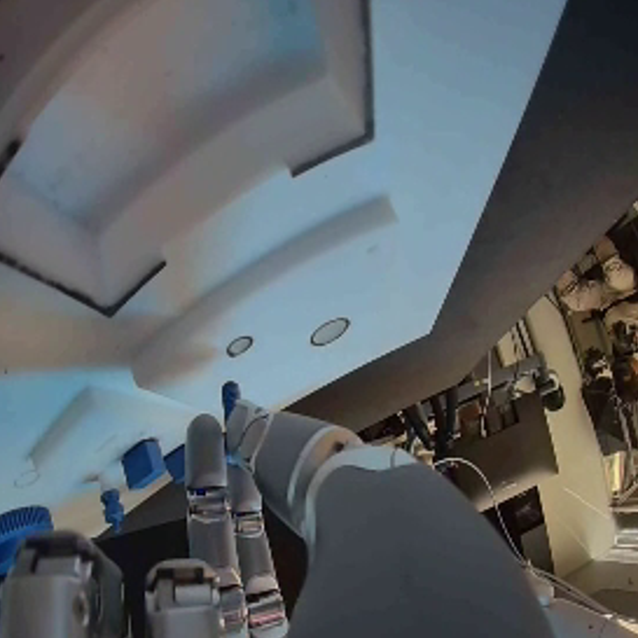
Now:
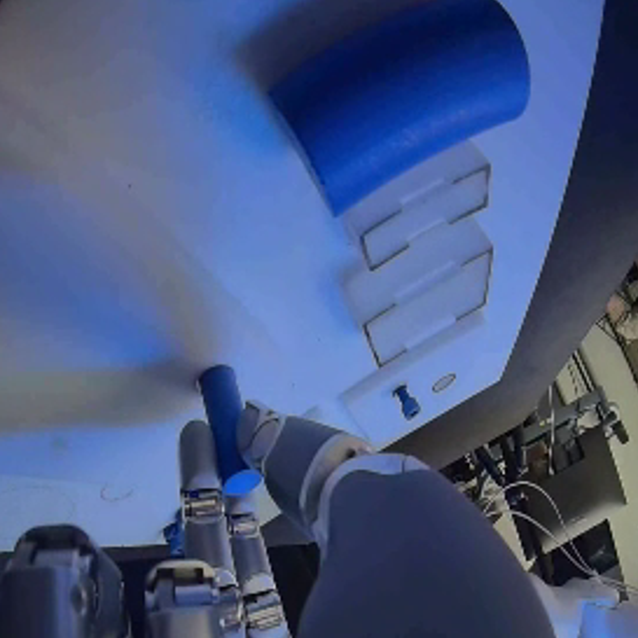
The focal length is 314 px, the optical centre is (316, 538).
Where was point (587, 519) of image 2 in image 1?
[517, 484]
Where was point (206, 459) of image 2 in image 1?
moved
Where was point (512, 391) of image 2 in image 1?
[448, 348]
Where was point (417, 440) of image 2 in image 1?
[318, 403]
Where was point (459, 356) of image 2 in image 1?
[357, 285]
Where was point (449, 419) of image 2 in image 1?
[362, 378]
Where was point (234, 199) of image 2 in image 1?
out of view
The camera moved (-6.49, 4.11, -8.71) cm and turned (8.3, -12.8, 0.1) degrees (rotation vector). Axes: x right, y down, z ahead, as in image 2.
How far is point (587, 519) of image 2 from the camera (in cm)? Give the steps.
Same point in image 1: (517, 484)
Lens distortion: too large to triangulate
Depth by eye ≈ 117.4 cm
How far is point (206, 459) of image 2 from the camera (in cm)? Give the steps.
Same point in image 1: it moved, so can't triangulate
Depth by eye ≈ 12.2 cm
